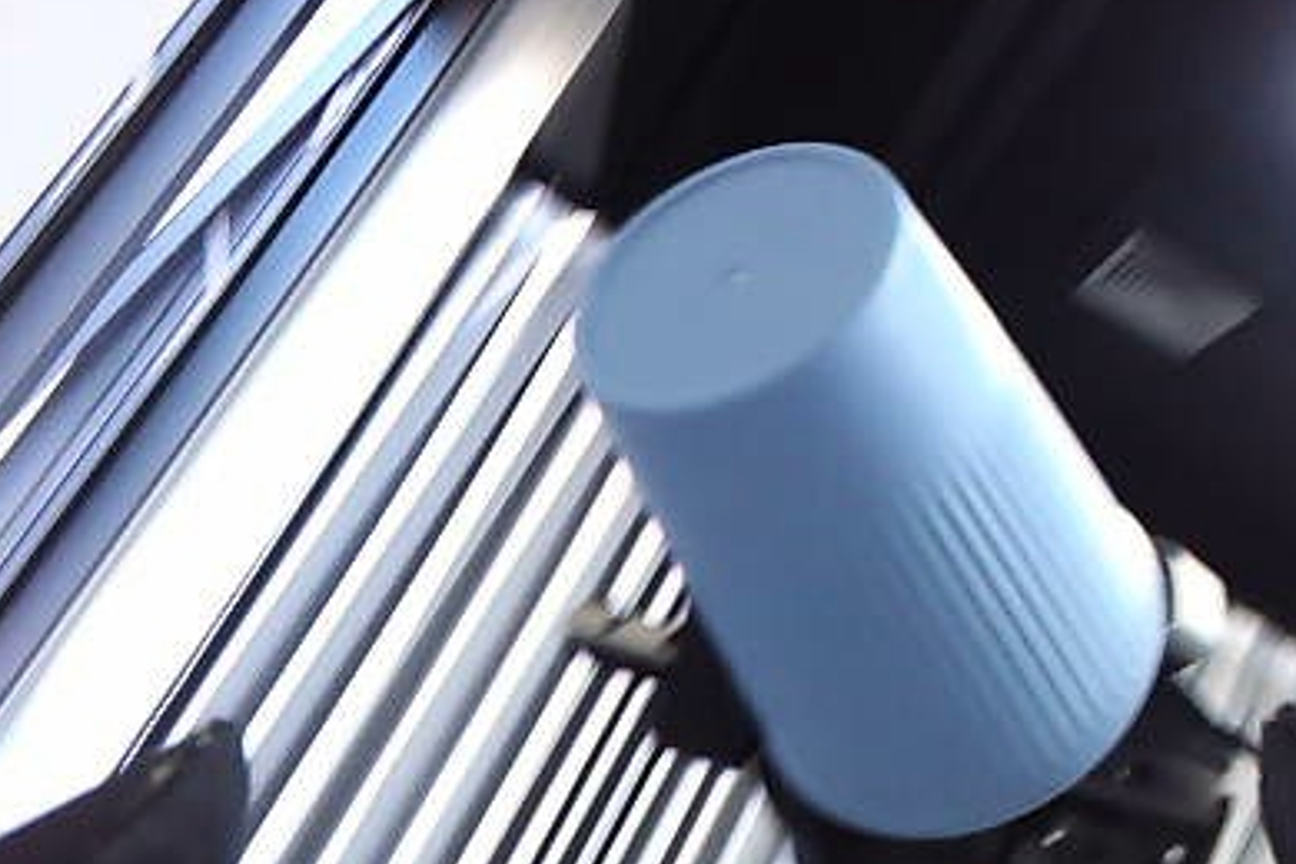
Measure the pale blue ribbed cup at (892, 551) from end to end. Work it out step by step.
Real span: about 13.3 cm
Endpoints: (652, 207), (1059, 790)
Span in pixels = sqrt((1059 - 652)^2 + (790 - 207)^2) = 711 px
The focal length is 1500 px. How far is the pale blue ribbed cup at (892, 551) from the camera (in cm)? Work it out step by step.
Depth = focal length * real span / span in pixels = 1500 * 13.3 / 711 = 28.1 cm
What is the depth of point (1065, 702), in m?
0.275
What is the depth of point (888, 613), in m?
0.263
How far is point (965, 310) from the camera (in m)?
0.264
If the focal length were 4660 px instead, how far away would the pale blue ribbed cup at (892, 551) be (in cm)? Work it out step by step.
Depth = focal length * real span / span in pixels = 4660 * 13.3 / 711 = 87.2 cm
